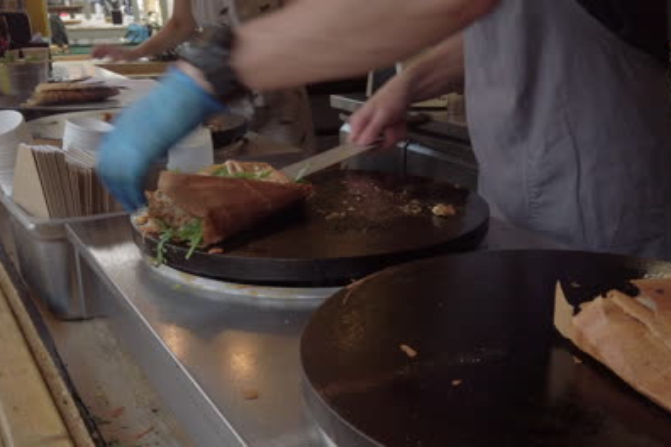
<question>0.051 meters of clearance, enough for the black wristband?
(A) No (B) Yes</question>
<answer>B</answer>
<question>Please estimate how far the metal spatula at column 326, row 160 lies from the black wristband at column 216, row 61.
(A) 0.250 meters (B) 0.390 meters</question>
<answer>B</answer>
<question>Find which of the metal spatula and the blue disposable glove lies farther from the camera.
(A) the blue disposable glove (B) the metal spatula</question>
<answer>B</answer>
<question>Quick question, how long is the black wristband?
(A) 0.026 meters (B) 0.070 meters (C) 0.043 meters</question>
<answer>B</answer>
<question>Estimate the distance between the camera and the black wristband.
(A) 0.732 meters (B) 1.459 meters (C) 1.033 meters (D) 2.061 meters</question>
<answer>C</answer>
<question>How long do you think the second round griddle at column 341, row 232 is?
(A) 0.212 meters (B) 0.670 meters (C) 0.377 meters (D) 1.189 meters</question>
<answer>C</answer>
